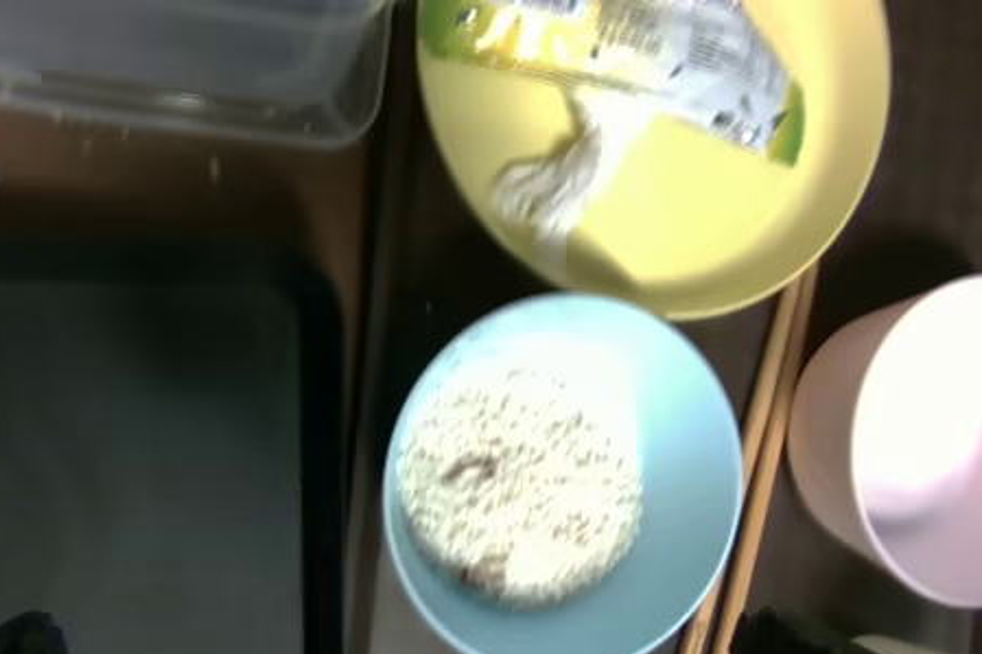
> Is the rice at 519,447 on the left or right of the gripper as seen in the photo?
right
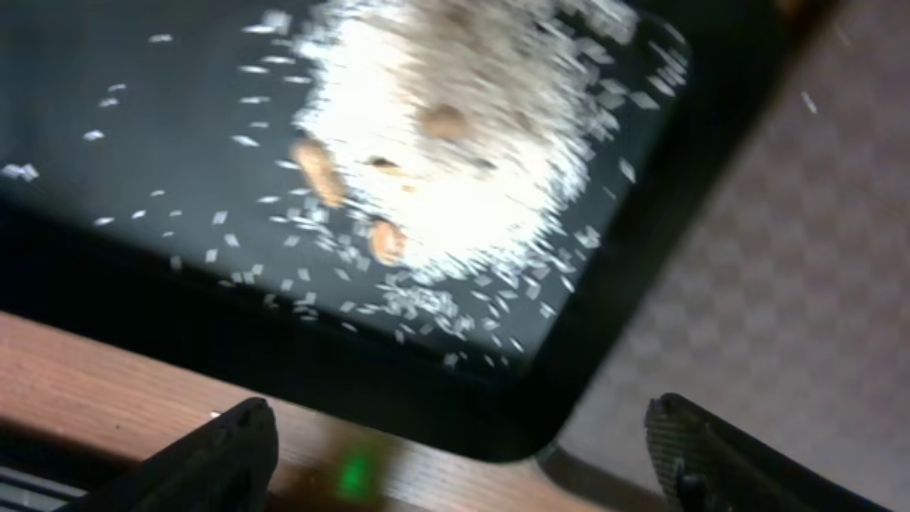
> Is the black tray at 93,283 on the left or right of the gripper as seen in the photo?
left
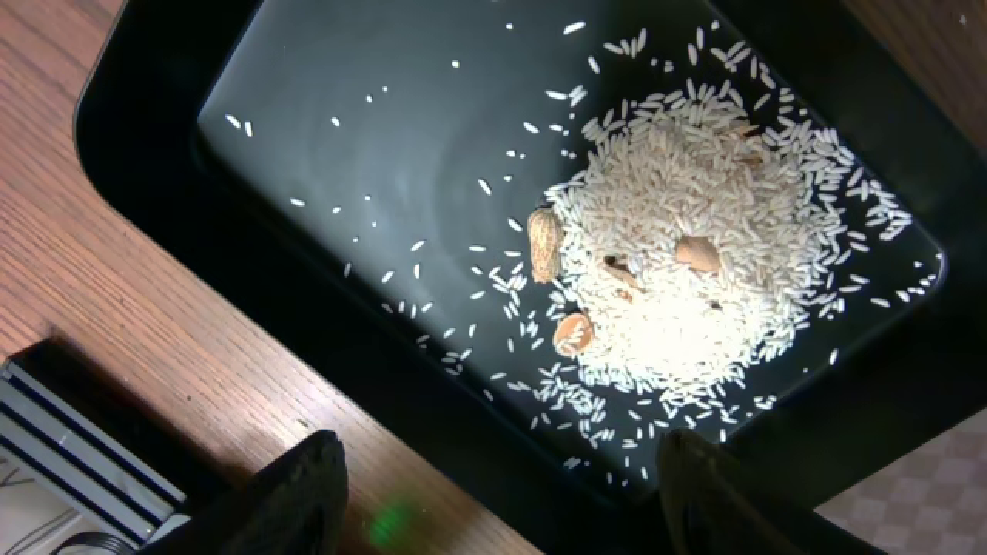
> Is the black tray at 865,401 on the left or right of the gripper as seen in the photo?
right
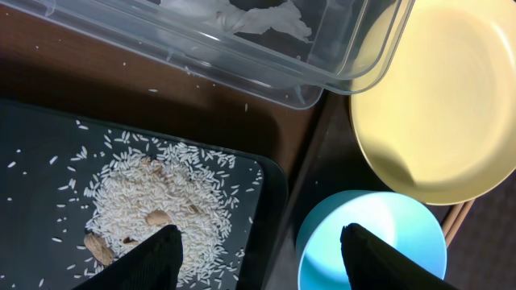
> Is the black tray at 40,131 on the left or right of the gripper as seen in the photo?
left
